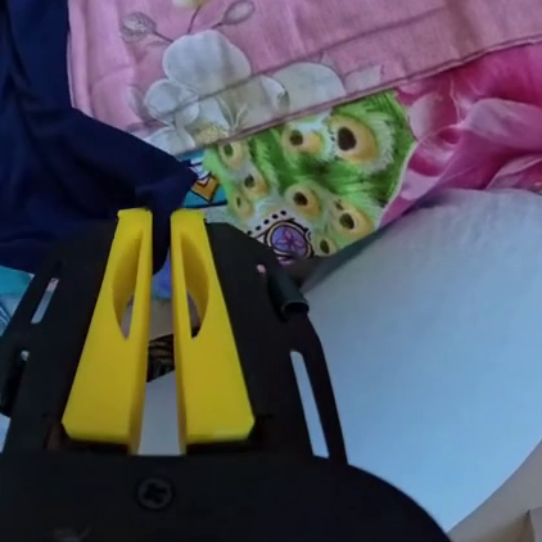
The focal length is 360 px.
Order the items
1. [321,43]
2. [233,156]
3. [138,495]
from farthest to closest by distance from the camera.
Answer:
[233,156]
[321,43]
[138,495]

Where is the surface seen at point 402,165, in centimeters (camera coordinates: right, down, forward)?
(6.8, -5.0, 17.6)

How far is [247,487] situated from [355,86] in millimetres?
171

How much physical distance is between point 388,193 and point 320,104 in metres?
0.057

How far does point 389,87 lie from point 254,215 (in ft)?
0.342

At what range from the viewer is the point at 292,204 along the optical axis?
0.211 metres

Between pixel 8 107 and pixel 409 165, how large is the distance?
318 mm

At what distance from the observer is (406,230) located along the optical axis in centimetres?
19.8

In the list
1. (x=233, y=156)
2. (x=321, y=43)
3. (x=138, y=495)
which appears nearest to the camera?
(x=138, y=495)

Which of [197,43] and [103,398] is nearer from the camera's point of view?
[103,398]

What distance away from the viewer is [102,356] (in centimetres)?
6.9

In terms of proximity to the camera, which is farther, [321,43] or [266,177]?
[266,177]

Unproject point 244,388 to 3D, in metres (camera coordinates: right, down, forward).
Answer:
(-0.004, 0.024, 0.072)

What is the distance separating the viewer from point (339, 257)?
0.748ft

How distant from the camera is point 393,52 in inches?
5.98

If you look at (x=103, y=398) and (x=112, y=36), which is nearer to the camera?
(x=103, y=398)

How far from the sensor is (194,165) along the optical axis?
0.211m

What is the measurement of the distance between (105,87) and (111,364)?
204 millimetres

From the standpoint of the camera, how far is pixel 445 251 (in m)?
0.182

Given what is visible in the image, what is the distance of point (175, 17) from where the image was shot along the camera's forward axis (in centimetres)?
17.3

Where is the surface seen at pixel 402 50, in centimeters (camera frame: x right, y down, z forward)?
(6.9, -9.8, 15.0)

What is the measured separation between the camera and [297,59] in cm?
16.4

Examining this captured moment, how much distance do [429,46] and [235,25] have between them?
0.327 feet
